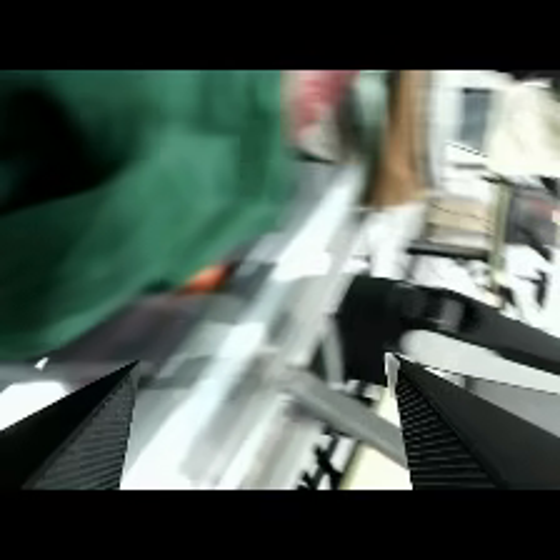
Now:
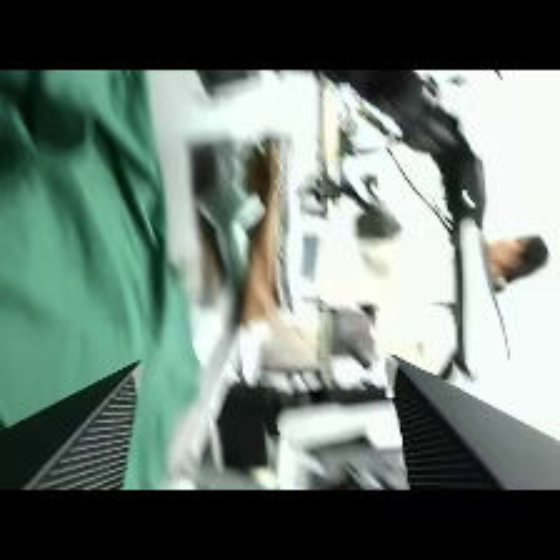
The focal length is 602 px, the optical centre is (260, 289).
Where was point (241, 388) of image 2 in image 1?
[362, 281]
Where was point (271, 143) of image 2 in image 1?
out of view
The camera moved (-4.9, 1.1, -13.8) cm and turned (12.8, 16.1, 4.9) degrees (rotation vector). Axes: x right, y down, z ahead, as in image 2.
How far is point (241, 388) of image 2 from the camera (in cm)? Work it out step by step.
Same point in image 1: (362, 281)
Lens distortion: small
Corrected for the turn = (362, 281) rotated by (-12.8, -16.1, -4.9) degrees = (196, 416)
Disparity in x = 196 - 241 = -45 px
Pixels from centre = 196 - 260 = -64 px
Depth = (focal length · move right - pixels from centre · move ahead) / disparity = (602 · (-4.9) - (-64) · (-13.8)) / (-45) = (-2949.8 - 883.2) / (-45) = -3833 / (-45) = 85.2 cm
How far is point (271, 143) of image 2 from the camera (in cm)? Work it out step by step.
Same point in image 1: out of view, so can't triangulate
Depth ≈ 98.6 cm
